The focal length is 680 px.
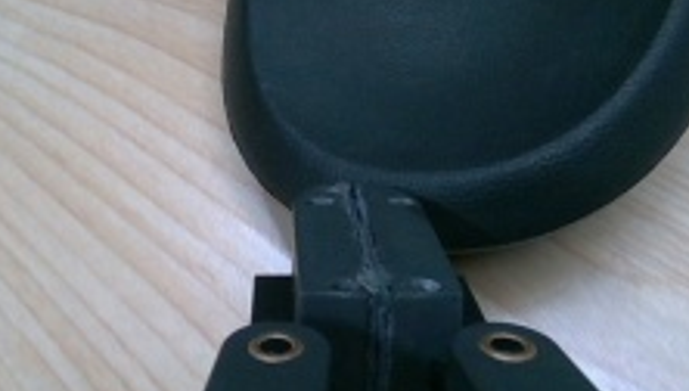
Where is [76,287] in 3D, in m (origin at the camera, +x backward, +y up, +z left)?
(-0.131, -0.018, 0.054)

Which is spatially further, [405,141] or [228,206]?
[228,206]

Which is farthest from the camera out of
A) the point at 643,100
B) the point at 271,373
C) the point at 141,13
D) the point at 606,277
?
the point at 141,13

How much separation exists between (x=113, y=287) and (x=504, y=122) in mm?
80

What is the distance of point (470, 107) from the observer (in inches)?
4.08

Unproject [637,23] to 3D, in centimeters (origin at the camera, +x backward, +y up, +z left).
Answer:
(-9.8, 2.4, -4.1)

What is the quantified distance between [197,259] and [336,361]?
0.193 ft

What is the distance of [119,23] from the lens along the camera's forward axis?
0.17m

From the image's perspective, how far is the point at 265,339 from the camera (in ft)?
0.24

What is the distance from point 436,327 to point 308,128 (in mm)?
43

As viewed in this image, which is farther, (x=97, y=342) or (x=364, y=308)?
(x=97, y=342)

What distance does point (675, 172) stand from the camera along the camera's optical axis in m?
0.12

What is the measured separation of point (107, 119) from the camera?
151 millimetres

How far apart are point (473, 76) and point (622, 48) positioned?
21 millimetres

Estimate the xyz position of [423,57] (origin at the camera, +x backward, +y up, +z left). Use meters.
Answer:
(-0.112, 0.023, -0.013)

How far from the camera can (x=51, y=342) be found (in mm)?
127

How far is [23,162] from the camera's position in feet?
0.49

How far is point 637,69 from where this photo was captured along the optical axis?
0.305 feet

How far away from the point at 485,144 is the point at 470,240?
0.01 metres

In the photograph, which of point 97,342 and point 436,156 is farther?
point 97,342

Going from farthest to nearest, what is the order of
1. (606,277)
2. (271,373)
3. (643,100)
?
1. (606,277)
2. (643,100)
3. (271,373)

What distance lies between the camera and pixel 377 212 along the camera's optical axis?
9.3cm
